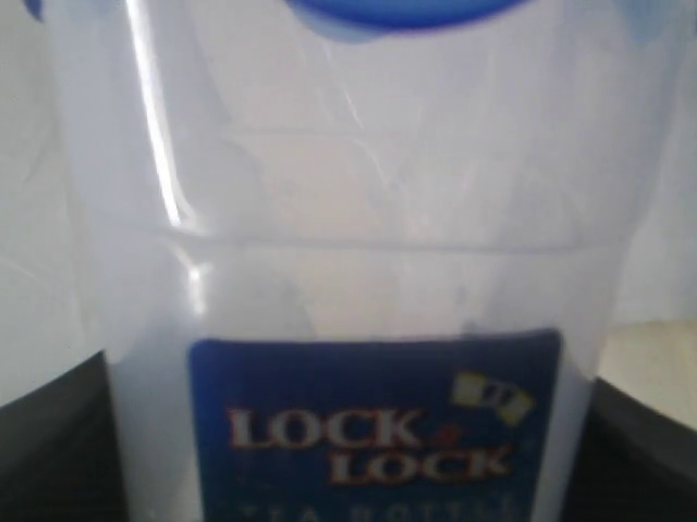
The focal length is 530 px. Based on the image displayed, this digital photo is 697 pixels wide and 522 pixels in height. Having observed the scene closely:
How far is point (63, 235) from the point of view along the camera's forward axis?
0.41 meters

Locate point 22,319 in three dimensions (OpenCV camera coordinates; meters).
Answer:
(-0.228, 0.059, 0.381)

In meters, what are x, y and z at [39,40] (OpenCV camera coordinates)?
(-0.244, -0.156, 0.431)

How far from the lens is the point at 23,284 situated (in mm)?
386

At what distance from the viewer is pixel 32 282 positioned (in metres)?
0.39

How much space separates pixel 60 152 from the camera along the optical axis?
1.370 feet

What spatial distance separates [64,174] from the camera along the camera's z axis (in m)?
0.41

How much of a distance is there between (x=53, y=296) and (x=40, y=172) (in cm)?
9.5

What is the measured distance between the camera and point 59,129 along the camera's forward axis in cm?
42.1

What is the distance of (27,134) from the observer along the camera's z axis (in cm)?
41.2

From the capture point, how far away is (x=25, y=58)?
42.3cm

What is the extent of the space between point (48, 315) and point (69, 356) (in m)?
0.03
